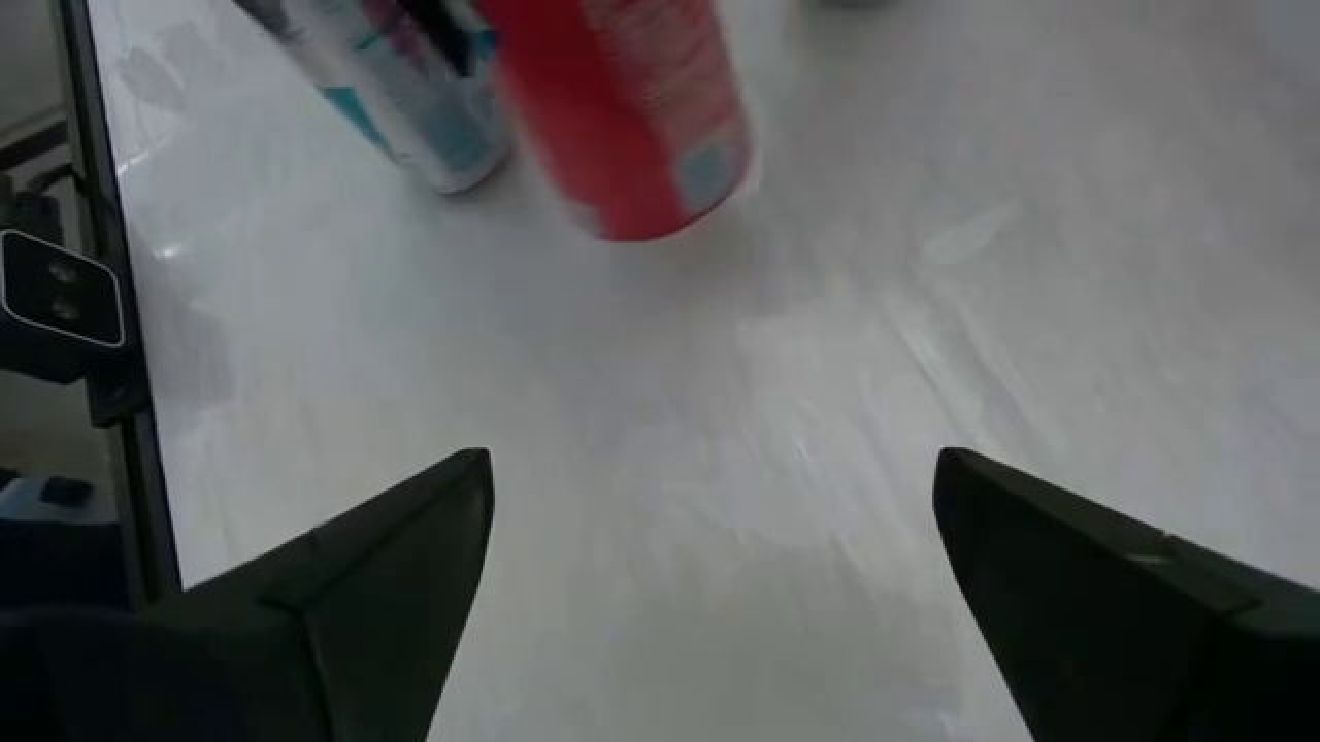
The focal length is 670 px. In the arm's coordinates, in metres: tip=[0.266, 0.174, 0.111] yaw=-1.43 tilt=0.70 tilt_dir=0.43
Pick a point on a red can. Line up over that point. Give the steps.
Red can: pixel (615, 71)
Where the gripper would land: (774, 533)
Offset right in the picture ≈ -0.030 m
Offset up in the picture ≈ 0.112 m
Picture right, in the arm's axes = (cos(yaw), sin(yaw)) = (cos(-1.43), sin(-1.43)) = (0.140, -0.990)
Picture up, in the arm's axes = (-sin(yaw), cos(yaw)) = (0.990, 0.140)
Move = offset right × picture right + offset up × picture up = -0.030 × (0.140, -0.990) + 0.112 × (0.990, 0.140) = (0.107, 0.045) m
Goal = tip + move = (0.266, 0.174) + (0.107, 0.045) = (0.373, 0.219) m
Distance to move = √(0.107² + 0.045²) = 0.116 m
Lined up before the move (within 0.02 m)? 0.116 ≥ 0.02, so no
